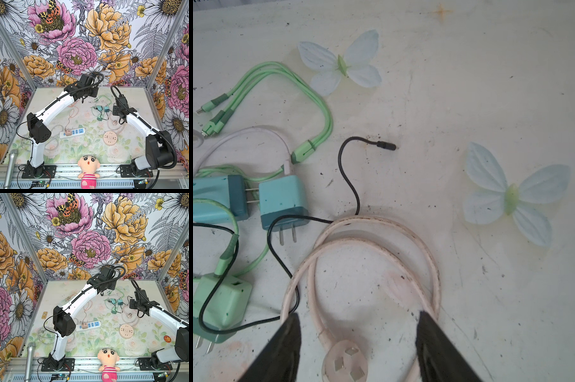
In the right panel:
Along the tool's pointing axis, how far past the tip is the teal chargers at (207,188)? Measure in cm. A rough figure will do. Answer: Only counting the approach direction, the teal chargers at (207,188) is forward of the fingertip plane by 13 cm.
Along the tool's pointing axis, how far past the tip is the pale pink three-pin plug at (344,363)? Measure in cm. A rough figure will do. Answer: Only counting the approach direction, the pale pink three-pin plug at (344,363) is forward of the fingertip plane by 4 cm.
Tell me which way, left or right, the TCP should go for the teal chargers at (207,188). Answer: To center on the teal chargers at (207,188), the arm must translate left.
